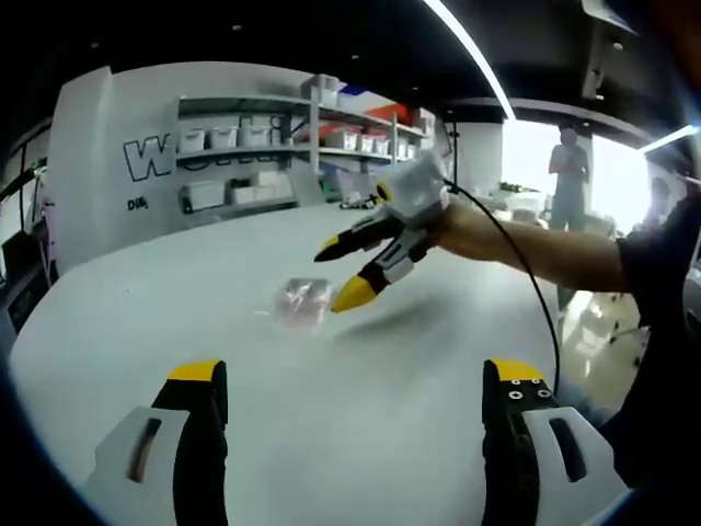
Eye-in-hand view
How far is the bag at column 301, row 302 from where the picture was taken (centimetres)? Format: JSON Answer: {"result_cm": 31.4}
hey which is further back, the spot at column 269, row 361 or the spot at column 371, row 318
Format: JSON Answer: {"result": "spot at column 371, row 318"}
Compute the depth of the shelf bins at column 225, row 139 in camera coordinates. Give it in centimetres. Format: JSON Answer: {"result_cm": 178.9}
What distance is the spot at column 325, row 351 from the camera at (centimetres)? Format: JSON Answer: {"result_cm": 22.9}
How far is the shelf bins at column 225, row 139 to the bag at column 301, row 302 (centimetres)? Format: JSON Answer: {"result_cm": 229.7}
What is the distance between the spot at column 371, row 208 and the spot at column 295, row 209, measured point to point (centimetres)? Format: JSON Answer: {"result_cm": 41.5}
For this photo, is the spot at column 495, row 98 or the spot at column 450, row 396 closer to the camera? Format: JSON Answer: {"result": "spot at column 450, row 396"}
